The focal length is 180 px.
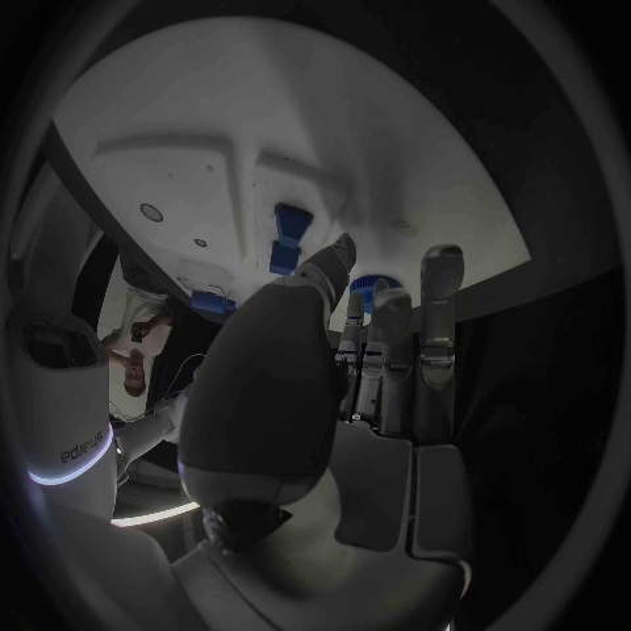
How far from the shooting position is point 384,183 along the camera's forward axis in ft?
0.29

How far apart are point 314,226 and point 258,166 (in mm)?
50

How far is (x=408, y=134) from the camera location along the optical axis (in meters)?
0.06

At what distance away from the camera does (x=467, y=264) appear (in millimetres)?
133

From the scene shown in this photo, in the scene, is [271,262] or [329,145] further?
[271,262]

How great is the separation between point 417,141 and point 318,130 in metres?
0.05

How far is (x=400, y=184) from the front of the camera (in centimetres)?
8.7

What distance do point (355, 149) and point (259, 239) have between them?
0.09 metres

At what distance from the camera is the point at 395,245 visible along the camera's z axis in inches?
5.35

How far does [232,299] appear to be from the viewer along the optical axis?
32.2 centimetres

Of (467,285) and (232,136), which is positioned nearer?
(232,136)

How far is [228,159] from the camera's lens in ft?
0.25

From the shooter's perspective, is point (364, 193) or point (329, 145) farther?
point (364, 193)

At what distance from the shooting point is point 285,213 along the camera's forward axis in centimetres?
10.5

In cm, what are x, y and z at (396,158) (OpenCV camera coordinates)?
(4.1, -6.6, 7.4)

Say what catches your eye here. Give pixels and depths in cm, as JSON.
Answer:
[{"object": "board", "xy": [262, 146], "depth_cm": 7.6}]

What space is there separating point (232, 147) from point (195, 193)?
0.128ft

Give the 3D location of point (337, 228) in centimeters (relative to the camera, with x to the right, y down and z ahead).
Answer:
(1.5, -5.5, 13.1)
